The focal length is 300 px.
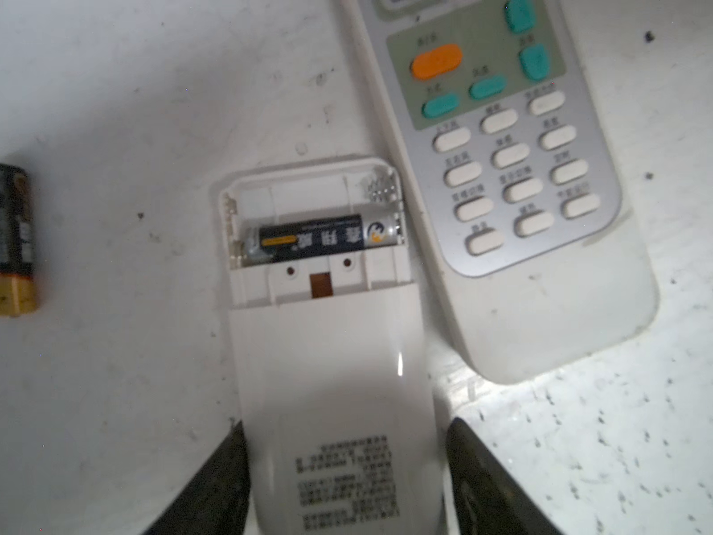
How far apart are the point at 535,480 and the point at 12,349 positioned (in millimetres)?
173

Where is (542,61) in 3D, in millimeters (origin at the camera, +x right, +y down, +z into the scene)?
(48, -50, 78)

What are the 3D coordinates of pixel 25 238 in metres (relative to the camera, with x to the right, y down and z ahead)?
(-0.103, -0.008, 0.090)

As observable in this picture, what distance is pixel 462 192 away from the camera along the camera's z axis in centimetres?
8.1

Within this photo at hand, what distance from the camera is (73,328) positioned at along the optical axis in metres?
0.094

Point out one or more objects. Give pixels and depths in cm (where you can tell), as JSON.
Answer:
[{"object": "seated battery", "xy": [320, 239], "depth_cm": 8.4}, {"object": "loose battery", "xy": [8, 239], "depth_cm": 8.7}, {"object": "face-down remote", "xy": [329, 370]}]

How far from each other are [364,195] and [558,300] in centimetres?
6.0

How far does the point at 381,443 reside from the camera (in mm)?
80

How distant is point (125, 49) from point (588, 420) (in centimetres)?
18.0

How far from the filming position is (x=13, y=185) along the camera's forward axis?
8.7 cm

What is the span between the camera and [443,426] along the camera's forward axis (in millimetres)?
98

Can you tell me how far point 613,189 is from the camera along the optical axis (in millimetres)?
81

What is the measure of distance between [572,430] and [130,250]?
0.489 feet

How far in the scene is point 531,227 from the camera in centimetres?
8.0

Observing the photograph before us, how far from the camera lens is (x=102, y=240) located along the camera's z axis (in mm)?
92
